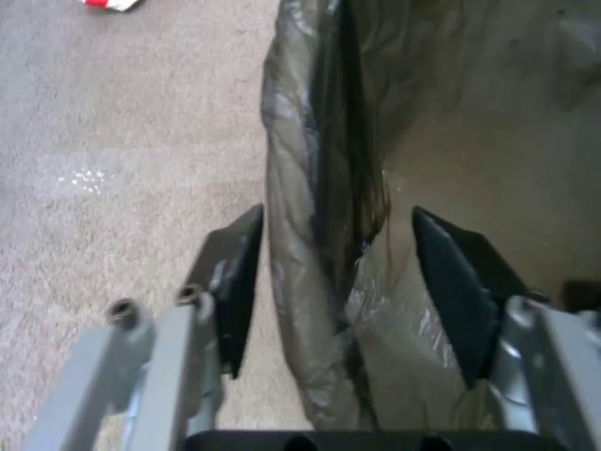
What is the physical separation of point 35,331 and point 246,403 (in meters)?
0.21

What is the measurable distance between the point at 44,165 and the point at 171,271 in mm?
195

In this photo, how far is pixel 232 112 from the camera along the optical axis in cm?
38.7

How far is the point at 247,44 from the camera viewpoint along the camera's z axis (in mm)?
421

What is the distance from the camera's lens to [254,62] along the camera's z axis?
412 mm

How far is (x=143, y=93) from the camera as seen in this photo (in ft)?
1.29

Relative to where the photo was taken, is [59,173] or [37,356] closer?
[37,356]

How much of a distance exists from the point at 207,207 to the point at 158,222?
5.4 cm

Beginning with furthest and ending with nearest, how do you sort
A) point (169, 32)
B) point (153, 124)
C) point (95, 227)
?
point (169, 32)
point (153, 124)
point (95, 227)

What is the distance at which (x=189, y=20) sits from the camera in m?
0.43

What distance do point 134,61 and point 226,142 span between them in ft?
0.55

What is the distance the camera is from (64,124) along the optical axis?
1.243 ft

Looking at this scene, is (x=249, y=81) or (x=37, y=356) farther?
(x=249, y=81)

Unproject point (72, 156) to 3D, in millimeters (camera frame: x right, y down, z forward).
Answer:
(-272, -65, 364)

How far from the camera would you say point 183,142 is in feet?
1.22

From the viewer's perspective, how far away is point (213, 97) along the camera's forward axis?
15.51 inches

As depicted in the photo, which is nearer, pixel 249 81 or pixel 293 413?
pixel 293 413

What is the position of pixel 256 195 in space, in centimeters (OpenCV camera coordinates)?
(-5.0, -2.8, 35.0)

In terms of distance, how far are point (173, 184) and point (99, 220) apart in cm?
8.3

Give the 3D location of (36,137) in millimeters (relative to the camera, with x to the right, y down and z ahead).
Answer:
(-322, -83, 372)

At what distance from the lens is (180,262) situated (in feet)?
1.06

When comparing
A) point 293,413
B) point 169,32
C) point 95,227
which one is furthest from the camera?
point 169,32

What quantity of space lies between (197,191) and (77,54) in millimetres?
246
